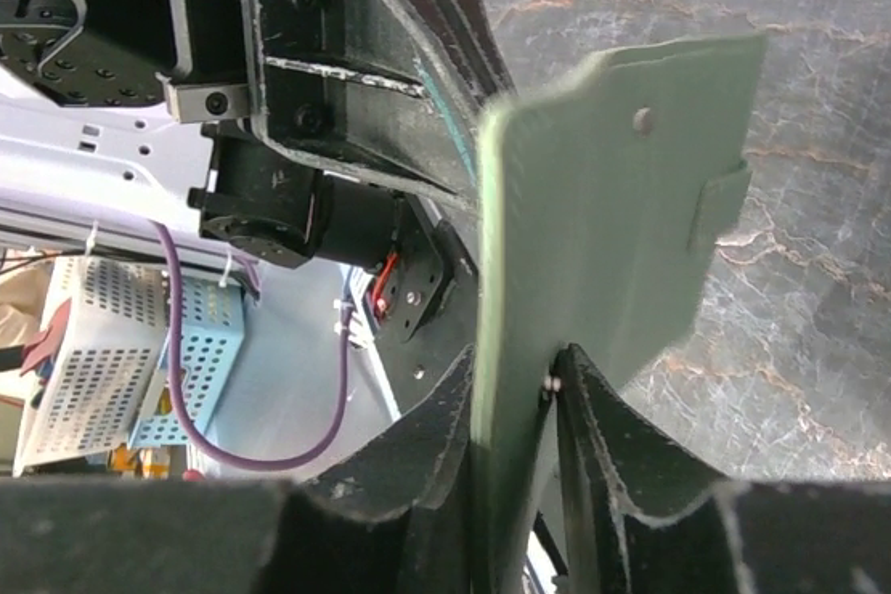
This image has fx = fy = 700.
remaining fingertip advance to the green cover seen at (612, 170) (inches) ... 0.7
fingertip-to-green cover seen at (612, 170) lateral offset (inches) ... right by 0.7
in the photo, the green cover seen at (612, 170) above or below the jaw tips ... above
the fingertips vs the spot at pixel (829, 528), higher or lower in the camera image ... higher
